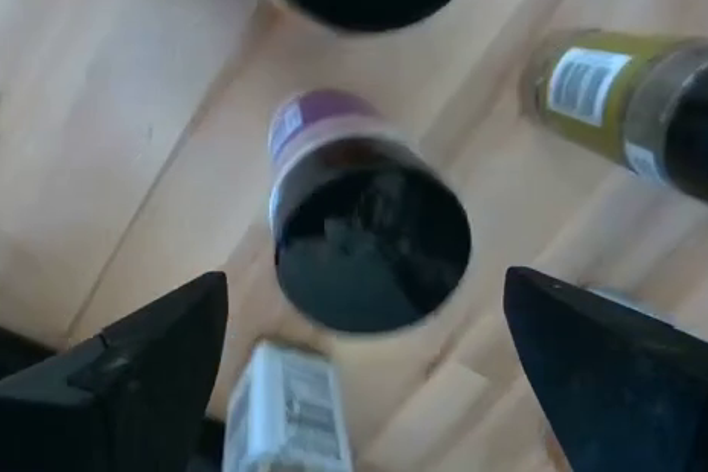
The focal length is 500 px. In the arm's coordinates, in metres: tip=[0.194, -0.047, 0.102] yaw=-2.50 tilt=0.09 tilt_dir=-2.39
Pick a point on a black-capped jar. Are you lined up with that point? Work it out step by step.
Black-capped jar: at (367, 235)
Where the gripper would land: (360, 287)
Gap right in the picture ≈ 0.001 m
Gap up in the picture ≈ 0.013 m
Picture right, in the arm's axes = (cos(yaw), sin(yaw)) = (cos(-2.50), sin(-2.50)) = (-0.801, -0.598)
Picture up, in the arm's axes = (-sin(yaw), cos(yaw)) = (0.598, -0.801)
Move = gap right × picture right + gap up × picture up = 0.001 × (-0.801, -0.598) + 0.013 × (0.598, -0.801) = (0.007, -0.011) m
Goal = tip + move = (0.194, -0.047) + (0.007, -0.011) = (0.201, -0.058) m
Length of the move = √(0.007² + (-0.011)²) = 0.013 m
Lined up (within 0.02 m)? 0.013 < 0.02, so yes
